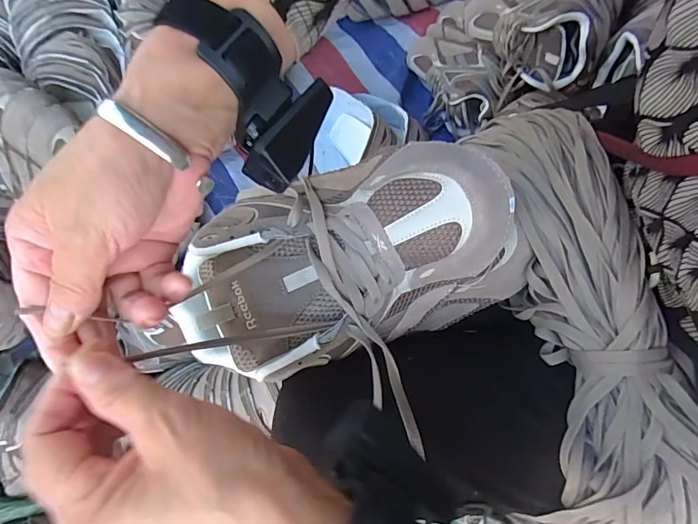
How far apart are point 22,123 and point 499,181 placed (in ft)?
2.32

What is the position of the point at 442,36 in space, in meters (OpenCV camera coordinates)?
(0.179, -0.430, 0.822)

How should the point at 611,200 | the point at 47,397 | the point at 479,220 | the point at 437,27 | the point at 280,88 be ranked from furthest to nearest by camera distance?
the point at 437,27 → the point at 611,200 → the point at 479,220 → the point at 280,88 → the point at 47,397

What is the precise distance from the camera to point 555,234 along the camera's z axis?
29.7 cm

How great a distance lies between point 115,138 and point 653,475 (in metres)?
0.35

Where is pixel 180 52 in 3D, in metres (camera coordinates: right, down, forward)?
(-0.077, -0.096, 0.198)

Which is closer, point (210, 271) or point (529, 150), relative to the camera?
point (210, 271)

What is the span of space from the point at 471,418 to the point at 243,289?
17.8cm

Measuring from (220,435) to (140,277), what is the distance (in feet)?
0.35

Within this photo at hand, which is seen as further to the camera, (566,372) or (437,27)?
(437,27)

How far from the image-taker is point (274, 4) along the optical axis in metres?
0.21

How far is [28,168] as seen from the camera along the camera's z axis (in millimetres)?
676

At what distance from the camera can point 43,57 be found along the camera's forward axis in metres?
0.76

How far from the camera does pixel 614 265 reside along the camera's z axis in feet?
0.92

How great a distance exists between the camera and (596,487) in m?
0.27

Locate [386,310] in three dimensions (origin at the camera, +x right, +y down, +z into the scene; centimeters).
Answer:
(2.6, 3.4, 30.3)

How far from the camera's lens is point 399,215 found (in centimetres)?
28.3

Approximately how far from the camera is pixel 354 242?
0.954 feet

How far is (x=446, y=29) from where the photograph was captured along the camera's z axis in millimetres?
820

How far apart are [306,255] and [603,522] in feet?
0.86

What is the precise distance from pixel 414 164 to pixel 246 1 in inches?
5.43

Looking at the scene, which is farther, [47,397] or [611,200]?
[611,200]

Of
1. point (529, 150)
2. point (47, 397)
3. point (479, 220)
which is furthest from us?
point (529, 150)
